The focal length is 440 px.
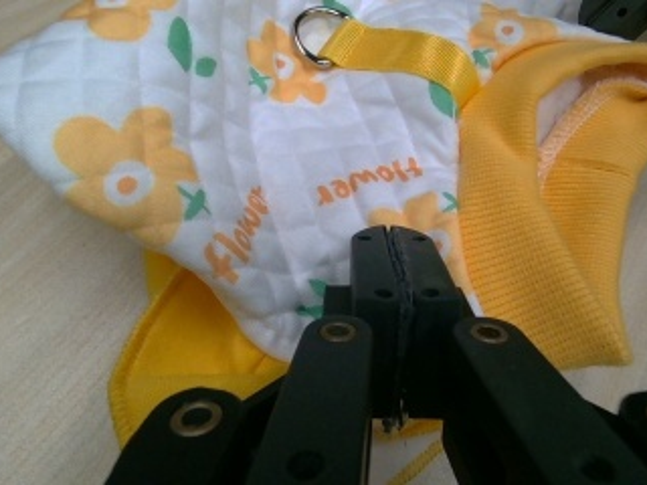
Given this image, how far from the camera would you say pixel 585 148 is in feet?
0.353

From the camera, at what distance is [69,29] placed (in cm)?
8.8

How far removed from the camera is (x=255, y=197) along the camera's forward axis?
98 mm

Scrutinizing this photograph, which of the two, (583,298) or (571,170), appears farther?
(571,170)

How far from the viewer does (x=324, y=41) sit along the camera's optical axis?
0.442ft

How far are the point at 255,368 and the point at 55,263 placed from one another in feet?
0.230

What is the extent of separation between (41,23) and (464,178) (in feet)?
0.522

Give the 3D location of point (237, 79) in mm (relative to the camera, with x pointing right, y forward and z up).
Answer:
(-21, 110, 41)

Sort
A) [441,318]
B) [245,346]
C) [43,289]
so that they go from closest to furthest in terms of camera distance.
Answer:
[441,318]
[245,346]
[43,289]

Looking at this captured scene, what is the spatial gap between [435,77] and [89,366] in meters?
0.115

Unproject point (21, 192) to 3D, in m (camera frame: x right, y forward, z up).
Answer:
(-0.089, 0.133, 0.015)

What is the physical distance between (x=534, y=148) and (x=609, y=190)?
0.021 metres

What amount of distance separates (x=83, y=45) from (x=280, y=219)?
51mm

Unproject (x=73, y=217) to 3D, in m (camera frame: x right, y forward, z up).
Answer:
(-0.073, 0.131, 0.007)

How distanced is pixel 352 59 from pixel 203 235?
0.073m

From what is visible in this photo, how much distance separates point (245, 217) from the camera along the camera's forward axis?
0.094 metres

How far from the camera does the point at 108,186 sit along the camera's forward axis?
3.19 inches

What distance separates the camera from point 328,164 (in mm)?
105

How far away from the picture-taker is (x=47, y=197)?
13.3 centimetres

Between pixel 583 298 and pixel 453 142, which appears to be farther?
pixel 453 142

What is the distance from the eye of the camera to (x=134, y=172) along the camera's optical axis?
8.3 cm

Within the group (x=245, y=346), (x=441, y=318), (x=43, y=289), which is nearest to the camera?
(x=441, y=318)

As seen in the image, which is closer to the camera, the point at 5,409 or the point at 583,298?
the point at 583,298
